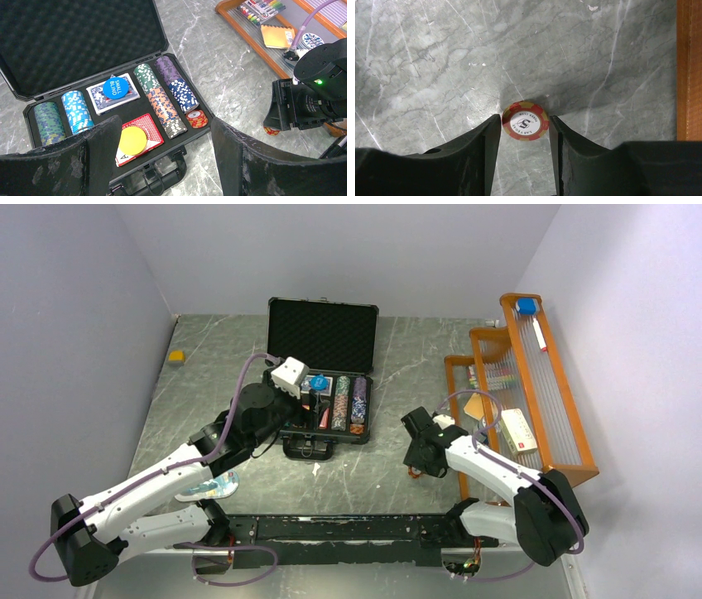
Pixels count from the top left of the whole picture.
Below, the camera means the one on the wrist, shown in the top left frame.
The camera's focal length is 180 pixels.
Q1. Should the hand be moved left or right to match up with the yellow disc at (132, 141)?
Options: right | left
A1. left

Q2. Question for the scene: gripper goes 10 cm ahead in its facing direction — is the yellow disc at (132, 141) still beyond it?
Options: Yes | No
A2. No

